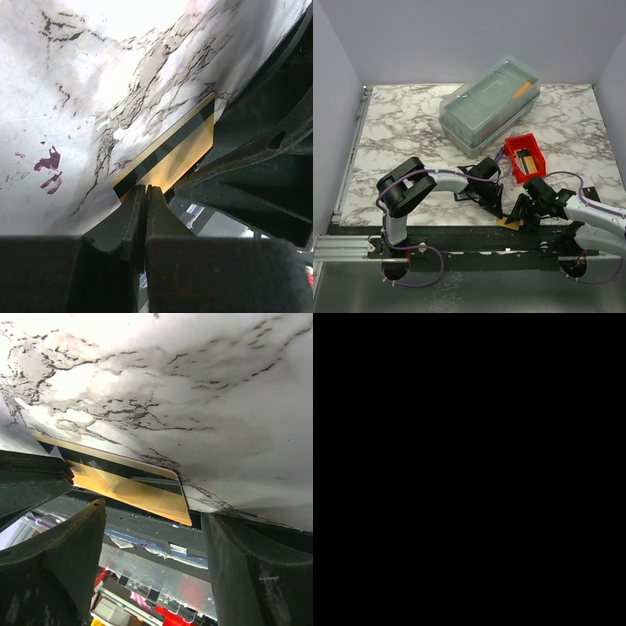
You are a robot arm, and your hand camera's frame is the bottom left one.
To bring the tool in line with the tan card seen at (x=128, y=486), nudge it left.
